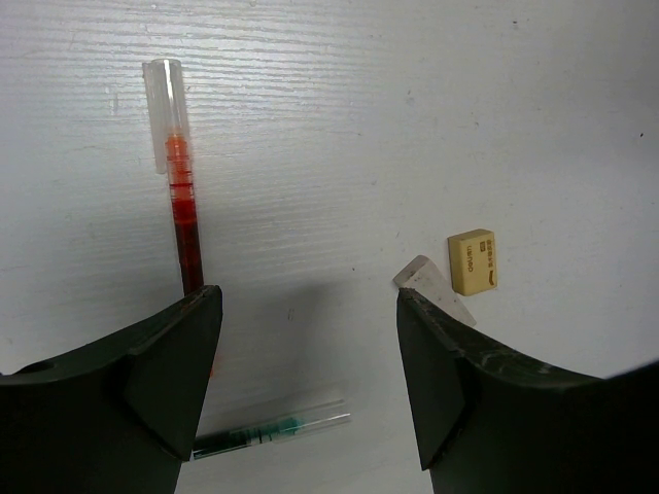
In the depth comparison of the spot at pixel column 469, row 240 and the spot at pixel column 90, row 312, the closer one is the spot at pixel column 90, row 312.
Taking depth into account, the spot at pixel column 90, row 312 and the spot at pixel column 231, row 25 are 5.4 inches apart.
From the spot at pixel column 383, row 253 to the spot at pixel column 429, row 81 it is 3.5 inches.
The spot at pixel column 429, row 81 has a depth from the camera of 7.8 inches.
